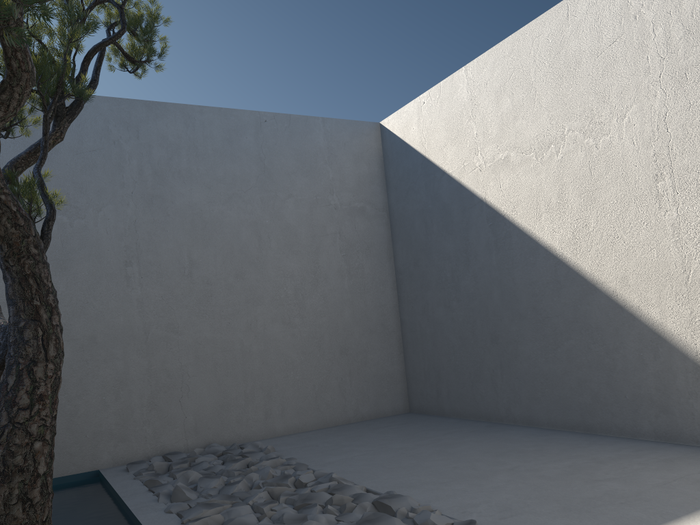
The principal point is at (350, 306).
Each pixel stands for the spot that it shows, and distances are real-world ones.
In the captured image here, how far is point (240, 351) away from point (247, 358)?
0.28 ft

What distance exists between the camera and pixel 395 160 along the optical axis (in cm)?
557

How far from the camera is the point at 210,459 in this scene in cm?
421

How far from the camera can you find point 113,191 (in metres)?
4.54

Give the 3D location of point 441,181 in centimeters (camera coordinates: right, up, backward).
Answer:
(76, 103, -500)

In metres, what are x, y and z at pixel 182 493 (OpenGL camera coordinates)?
(-0.89, -1.00, -3.21)

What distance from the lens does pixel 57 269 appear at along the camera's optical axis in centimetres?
430

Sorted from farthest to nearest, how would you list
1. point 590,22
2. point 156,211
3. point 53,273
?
point 156,211, point 53,273, point 590,22

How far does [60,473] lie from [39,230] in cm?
171

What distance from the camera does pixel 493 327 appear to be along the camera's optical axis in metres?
4.59

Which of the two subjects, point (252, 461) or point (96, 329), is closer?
point (252, 461)

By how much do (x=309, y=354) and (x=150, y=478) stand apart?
71.3 inches

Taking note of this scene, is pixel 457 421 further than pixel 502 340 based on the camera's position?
Yes

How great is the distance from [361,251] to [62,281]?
251 cm

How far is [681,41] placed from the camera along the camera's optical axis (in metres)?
3.19

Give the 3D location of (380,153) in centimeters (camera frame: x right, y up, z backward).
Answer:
(29, 145, -573)

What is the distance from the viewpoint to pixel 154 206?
467 cm

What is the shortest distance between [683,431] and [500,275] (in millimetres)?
1643

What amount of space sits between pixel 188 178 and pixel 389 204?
1881 mm

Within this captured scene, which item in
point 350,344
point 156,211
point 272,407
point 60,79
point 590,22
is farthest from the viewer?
point 350,344

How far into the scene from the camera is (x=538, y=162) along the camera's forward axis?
4.09 m

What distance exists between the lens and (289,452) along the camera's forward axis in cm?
426

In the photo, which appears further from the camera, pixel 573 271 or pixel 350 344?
pixel 350 344
